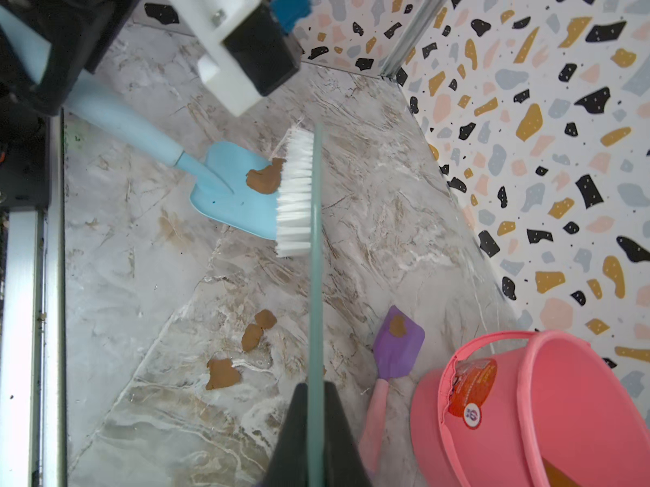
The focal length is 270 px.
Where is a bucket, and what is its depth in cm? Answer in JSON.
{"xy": [512, 430], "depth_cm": 24.3}
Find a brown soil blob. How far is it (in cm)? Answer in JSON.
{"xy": [225, 376], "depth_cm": 30.2}
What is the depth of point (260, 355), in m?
0.330
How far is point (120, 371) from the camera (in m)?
0.271
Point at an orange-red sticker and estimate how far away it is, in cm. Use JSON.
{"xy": [474, 376], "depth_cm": 31.2}
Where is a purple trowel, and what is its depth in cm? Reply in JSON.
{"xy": [398, 342], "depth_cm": 40.4}
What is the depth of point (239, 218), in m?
0.224
